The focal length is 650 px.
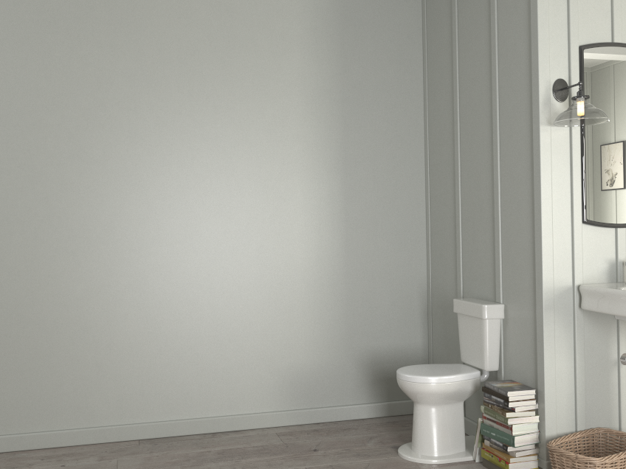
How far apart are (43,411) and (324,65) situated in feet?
8.46

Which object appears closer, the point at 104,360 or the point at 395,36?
the point at 104,360

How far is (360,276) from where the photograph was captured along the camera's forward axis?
13.3ft

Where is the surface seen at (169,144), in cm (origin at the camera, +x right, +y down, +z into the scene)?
(-83, -52, 373)

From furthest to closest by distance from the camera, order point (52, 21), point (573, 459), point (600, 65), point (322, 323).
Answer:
point (322, 323) → point (52, 21) → point (600, 65) → point (573, 459)

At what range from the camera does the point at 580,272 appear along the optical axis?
3111mm

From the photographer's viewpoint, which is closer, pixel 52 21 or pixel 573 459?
pixel 573 459

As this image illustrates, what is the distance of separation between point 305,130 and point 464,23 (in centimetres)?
109

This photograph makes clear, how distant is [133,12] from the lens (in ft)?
12.0

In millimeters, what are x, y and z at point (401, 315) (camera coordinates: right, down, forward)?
(553, 509, 4139)

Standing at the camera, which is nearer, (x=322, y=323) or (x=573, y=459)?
(x=573, y=459)

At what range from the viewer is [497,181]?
3.40 m

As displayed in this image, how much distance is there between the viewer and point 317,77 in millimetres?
3979

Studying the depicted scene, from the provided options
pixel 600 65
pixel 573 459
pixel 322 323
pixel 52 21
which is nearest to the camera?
pixel 573 459

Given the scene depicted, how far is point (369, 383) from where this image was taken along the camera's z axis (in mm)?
4080

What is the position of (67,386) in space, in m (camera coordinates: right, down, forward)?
(-1.36, 0.85, 3.57)

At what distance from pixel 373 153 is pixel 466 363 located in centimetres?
138

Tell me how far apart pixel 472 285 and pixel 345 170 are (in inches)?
40.5

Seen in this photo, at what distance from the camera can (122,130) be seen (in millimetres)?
3652

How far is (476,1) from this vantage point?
357cm

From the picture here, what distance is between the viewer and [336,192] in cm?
402

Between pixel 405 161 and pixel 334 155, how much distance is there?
47cm

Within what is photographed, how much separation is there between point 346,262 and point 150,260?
3.89ft
